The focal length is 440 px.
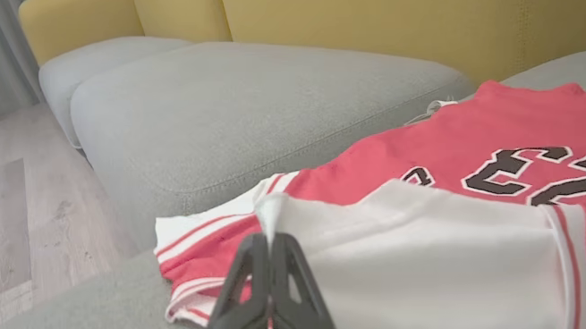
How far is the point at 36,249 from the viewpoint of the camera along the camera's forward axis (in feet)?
3.813

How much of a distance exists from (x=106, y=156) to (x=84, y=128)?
329mm

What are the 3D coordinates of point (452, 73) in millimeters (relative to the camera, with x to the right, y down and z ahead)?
(254, -144, 734)

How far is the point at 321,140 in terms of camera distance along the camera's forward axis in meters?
0.592

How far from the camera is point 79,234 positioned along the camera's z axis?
3.923 feet

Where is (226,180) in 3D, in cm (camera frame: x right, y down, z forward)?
(-8.2, 1.9, 53.6)

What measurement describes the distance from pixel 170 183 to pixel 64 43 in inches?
89.08

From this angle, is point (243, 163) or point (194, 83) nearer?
point (243, 163)

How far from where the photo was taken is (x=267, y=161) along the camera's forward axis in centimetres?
55.9

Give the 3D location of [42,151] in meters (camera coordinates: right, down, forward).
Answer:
(-1.195, -0.066, 2.026)

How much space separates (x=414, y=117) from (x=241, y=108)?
25.7 cm

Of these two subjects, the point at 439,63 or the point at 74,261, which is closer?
the point at 439,63

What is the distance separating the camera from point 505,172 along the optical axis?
311 millimetres

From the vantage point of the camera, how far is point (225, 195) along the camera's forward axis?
1.737ft

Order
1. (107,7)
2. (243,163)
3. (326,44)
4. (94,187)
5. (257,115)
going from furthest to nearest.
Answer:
(107,7) → (94,187) → (326,44) → (257,115) → (243,163)

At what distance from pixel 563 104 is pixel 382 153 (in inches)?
6.75

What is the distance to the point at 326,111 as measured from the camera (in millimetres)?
632

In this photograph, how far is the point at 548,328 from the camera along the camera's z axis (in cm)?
14.3

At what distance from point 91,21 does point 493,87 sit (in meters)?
2.458

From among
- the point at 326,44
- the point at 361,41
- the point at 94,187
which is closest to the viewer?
the point at 361,41

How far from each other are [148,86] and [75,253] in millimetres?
501

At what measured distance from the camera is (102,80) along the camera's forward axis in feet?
4.032

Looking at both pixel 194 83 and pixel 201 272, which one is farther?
pixel 194 83
